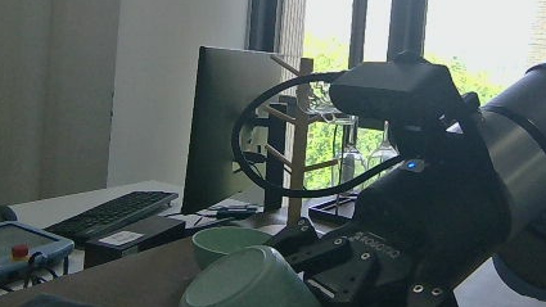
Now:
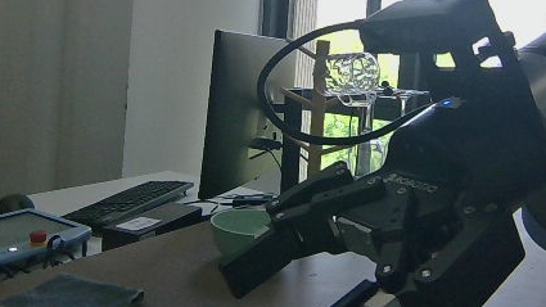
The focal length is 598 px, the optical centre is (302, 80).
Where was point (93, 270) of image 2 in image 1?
[73, 290]
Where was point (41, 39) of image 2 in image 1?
[27, 45]
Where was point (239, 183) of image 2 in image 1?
[223, 196]
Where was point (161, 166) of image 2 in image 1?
[146, 173]
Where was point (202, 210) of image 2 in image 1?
[185, 223]
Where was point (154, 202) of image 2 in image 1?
[138, 214]
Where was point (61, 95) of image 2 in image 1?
[45, 101]
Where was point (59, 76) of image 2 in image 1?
[44, 82]
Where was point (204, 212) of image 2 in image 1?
[188, 225]
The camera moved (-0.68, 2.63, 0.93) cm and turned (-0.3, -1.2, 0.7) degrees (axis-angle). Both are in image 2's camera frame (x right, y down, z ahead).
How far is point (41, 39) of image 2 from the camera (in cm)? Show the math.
Match in image 1: (27, 45)
Lens distortion: small
Corrected for the turn = (27, 45) rotated by (0.3, 1.2, -0.7) degrees = (42, 45)
Disparity in y = 45 - 39 = 6 px, too small to triangulate
Estimated depth: about 247.1 cm
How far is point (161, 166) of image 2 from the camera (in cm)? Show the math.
Match in image 1: (146, 173)
Lens distortion: small
Corrected for the turn = (146, 173) rotated by (0.3, 1.2, -0.7) degrees = (161, 171)
Disparity in y = 171 - 166 = 5 px, too small to triangulate
Estimated depth: about 262.0 cm
